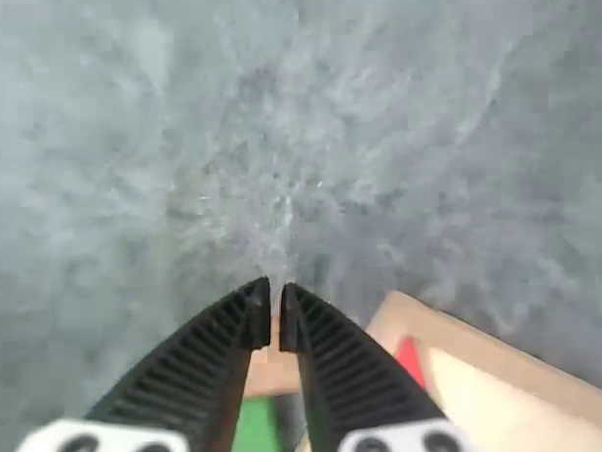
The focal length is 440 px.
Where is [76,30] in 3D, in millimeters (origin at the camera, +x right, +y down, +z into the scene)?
(-66, -57, 129)

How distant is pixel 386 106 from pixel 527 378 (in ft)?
0.33

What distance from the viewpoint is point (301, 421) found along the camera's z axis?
0.527 ft

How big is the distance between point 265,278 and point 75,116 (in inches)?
3.04

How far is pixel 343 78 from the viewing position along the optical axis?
13.1cm

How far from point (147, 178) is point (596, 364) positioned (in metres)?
0.16

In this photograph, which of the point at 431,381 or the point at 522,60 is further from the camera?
the point at 431,381

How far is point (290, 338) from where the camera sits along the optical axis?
11.4 centimetres

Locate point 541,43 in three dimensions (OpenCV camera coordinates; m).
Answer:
(0.069, -0.053, 0.129)

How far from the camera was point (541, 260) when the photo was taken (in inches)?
5.73

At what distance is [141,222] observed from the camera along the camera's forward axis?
0.14m

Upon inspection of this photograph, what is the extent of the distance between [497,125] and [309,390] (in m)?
0.10

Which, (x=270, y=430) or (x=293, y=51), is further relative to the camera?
(x=270, y=430)

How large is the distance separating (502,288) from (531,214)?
2.6 centimetres

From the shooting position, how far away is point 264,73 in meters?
0.13

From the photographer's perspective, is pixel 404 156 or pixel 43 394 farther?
pixel 43 394

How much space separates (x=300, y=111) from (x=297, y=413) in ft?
0.34

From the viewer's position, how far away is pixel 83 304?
150mm

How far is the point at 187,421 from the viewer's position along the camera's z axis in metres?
0.08

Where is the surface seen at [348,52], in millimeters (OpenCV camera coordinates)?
(14, -51, 129)

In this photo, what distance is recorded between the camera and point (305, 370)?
98 millimetres
